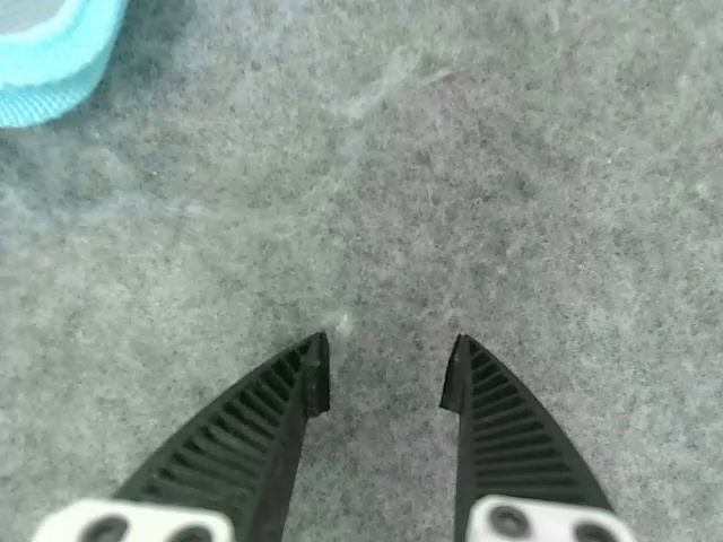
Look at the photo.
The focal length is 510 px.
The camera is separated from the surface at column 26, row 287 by 12.3 centimetres.
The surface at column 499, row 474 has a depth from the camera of 8.5 centimetres.
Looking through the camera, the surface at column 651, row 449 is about 14.4 centimetres away.
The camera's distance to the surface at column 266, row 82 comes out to 13.6 centimetres.
